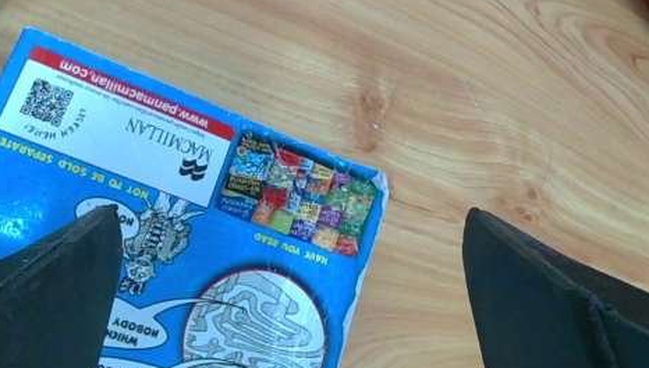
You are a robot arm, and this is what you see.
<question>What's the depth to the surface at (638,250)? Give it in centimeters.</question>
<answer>About 31.3 cm</answer>
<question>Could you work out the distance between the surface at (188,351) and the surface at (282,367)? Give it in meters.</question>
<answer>About 0.030 m</answer>
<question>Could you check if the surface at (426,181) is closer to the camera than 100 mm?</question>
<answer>No</answer>
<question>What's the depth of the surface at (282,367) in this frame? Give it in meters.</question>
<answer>About 0.193 m</answer>
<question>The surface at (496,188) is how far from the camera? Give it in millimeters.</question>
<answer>About 277 mm</answer>
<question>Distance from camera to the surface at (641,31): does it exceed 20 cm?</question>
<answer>Yes</answer>
